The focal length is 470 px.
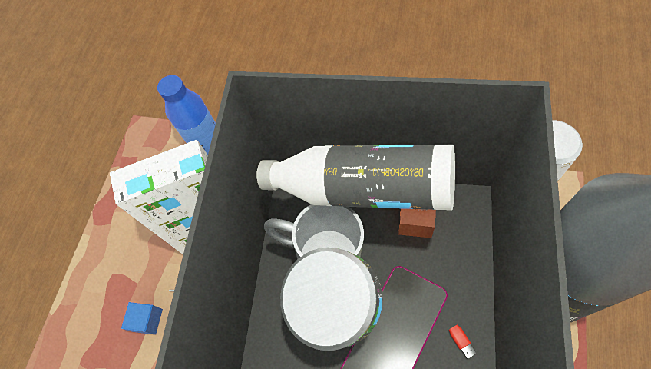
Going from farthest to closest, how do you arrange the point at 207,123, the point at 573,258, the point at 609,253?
the point at 207,123, the point at 573,258, the point at 609,253

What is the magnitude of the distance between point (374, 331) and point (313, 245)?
0.12 meters

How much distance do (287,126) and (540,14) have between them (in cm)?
153.4

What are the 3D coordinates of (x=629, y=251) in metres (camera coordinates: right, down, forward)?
(0.207, 0.046, 0.321)

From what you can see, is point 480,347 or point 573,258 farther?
point 480,347

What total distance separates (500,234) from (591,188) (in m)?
0.20

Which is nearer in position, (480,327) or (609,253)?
(609,253)

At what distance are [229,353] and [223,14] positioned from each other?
1634 millimetres

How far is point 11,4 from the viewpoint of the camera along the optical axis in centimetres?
202.3

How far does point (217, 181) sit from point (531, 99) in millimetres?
304

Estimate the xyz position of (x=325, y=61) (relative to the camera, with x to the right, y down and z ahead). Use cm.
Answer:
(0.1, -45.0, 172.2)

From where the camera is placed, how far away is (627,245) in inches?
12.59

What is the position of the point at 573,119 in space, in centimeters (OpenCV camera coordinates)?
(80.1, -20.9, 152.1)

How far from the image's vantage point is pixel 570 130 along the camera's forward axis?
0.50m

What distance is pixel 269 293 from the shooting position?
1.934ft

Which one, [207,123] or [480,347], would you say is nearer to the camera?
[480,347]

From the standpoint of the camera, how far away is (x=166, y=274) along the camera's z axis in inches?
24.29

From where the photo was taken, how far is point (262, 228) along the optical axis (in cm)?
60.7

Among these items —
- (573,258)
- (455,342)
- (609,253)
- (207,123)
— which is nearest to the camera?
(609,253)

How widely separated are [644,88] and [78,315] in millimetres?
1719

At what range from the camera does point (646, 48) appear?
1.60 meters

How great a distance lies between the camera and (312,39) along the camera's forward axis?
177.1cm

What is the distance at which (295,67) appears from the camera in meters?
1.73
